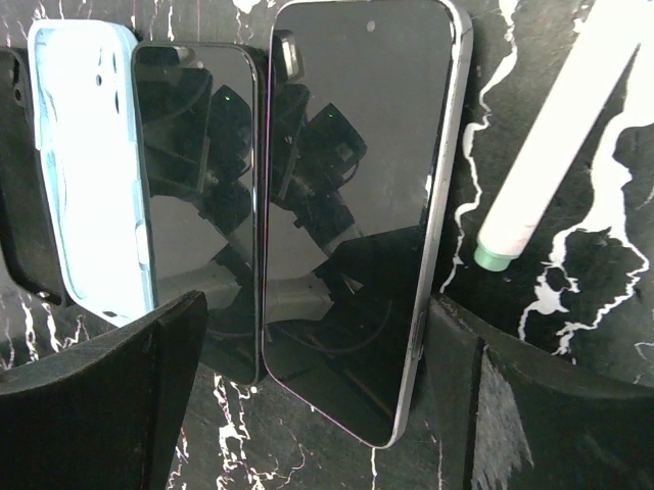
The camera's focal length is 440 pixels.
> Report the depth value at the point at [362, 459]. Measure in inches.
7.4
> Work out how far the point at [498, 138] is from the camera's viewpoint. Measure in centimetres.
12.6
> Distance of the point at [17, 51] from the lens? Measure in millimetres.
246
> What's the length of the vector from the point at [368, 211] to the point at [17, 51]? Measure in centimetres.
23.3
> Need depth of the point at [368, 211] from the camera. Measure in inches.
5.5
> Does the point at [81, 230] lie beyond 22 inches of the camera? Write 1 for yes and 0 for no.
0
